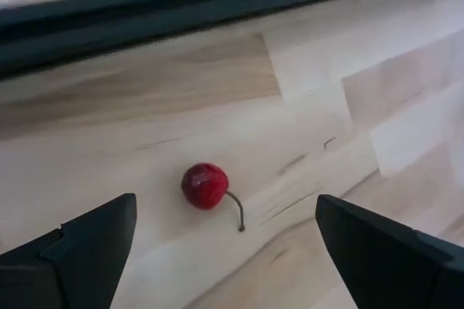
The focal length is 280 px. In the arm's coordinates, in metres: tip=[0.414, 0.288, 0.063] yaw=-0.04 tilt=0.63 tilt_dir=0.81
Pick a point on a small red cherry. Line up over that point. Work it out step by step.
Small red cherry: at (204, 185)
Where the gripper would land: (198, 202)
Error right in the picture ≈ 0.002 m
Error up in the picture ≈ 0.008 m
Picture right, in the arm's axes = (cos(yaw), sin(yaw)) = (cos(-0.04), sin(-0.04)) = (0.999, -0.040)
Picture up, in the arm's axes = (-sin(yaw), cos(yaw)) = (0.040, 0.999)
Move = error right × picture right + error up × picture up = 0.002 × (0.999, -0.040) + 0.008 × (0.040, 0.999) = (0.002, 0.008) m
Goal = tip + move = (0.414, 0.288) + (0.002, 0.008) = (0.416, 0.296) m
Distance to move = √(0.002² + 0.008²) = 0.008 m
Lined up to begin with (within 0.02 m)? 0.008 < 0.02, so yes
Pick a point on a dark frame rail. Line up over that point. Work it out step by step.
Dark frame rail: at (97, 43)
Where the gripper would land: (198, 202)
Error right in the picture ≈ -0.049 m
Error up in the picture ≈ 0.070 m
Picture right, in the arm's axes = (cos(yaw), sin(yaw)) = (cos(-0.04), sin(-0.04)) = (0.999, -0.040)
Picture up, in the arm's axes = (-sin(yaw), cos(yaw)) = (0.040, 0.999)
Move = error right × picture right + error up × picture up = -0.049 × (0.999, -0.040) + 0.070 × (0.040, 0.999) = (-0.046, 0.072) m
Goal = tip + move = (0.414, 0.288) + (-0.046, 0.072) = (0.368, 0.360) m
Distance to move = √((-0.046)² + 0.072²) = 0.085 m
Lined up to begin with (within 0.02 m)? 0.085 ≥ 0.02, so no
